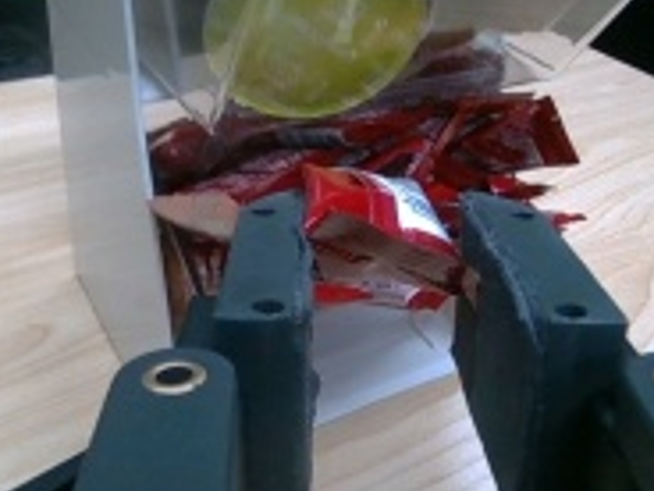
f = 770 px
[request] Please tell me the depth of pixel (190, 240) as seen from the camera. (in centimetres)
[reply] 22.1 cm
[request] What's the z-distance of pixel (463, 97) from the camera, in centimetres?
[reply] 22.5 cm
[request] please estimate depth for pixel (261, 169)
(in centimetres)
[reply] 21.2 cm
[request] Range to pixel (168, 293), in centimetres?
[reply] 23.7 cm
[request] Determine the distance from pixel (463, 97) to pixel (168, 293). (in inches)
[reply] 4.2 in
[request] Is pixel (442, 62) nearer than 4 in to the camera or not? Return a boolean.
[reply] false
